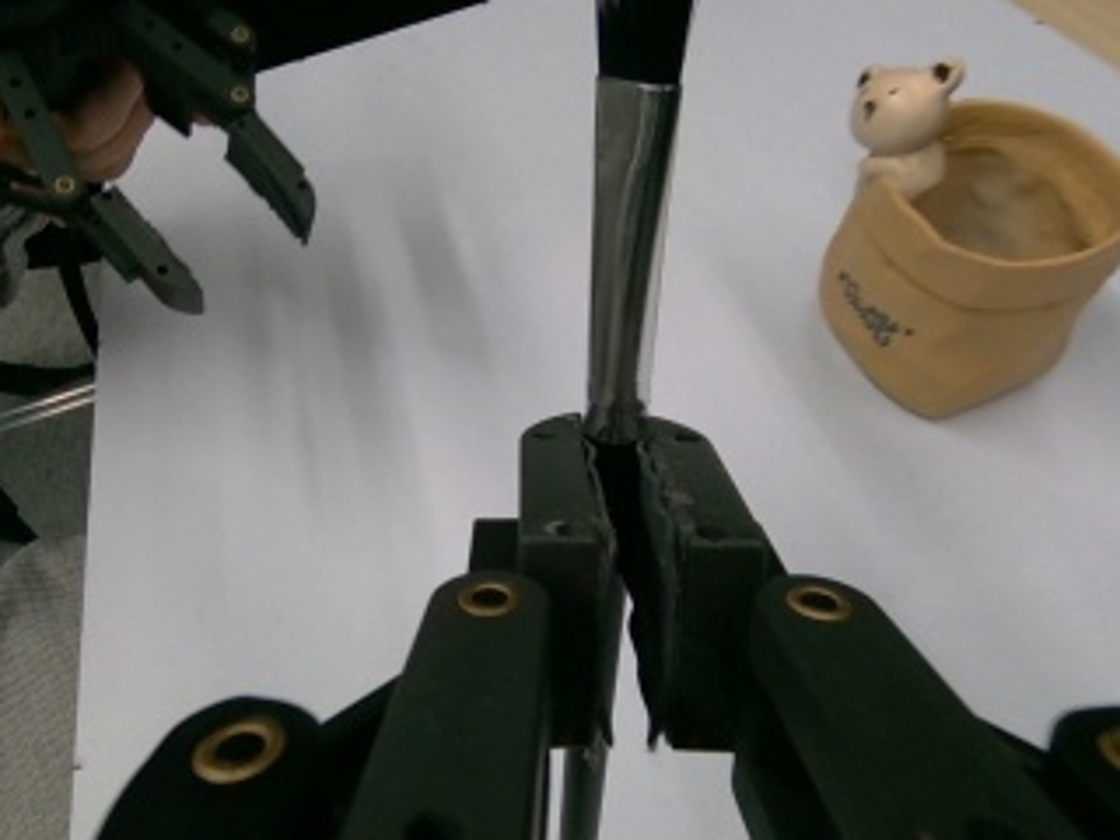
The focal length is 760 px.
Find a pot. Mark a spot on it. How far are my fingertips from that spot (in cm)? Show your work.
Where the fingertips would meet: at (591, 464), depth ≈ 11.2 cm
Pot: at (981, 264), depth ≈ 21.1 cm
Forward = object depth - fingertip depth = 21.1 - 11.2 = 9.9 cm
Right of the fingertips ≈ 11.7 cm
Down from the fingertips ≈ -5.0 cm
Distance = √(forward² + right² + down²) = √(9.9² + 11.7² + (-5.0)²) = 16.1 cm
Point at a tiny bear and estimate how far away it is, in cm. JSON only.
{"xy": [901, 117], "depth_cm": 21.9}
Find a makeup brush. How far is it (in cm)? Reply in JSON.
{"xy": [631, 246], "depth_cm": 8.3}
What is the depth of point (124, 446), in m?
0.329
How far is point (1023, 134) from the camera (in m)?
0.245
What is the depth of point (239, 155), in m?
0.256
